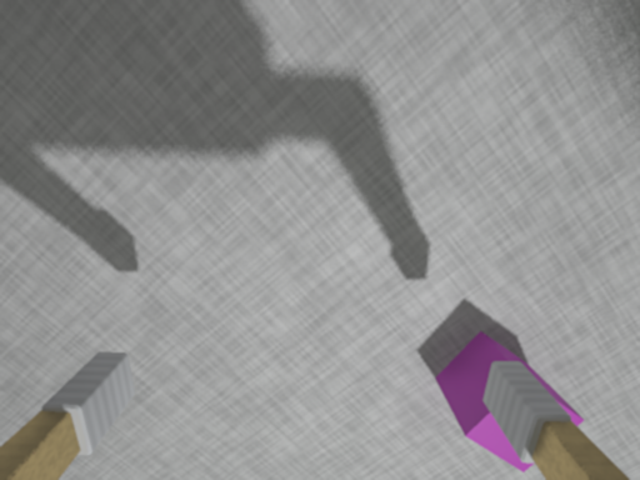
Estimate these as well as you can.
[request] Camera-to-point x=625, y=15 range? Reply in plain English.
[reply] The depth is 3.9 in.
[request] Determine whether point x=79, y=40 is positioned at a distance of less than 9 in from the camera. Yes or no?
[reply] Yes.
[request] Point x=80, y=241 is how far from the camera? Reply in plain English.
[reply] 4.7 in from the camera.
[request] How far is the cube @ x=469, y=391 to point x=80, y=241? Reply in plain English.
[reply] Around 6.3 in, point to point.
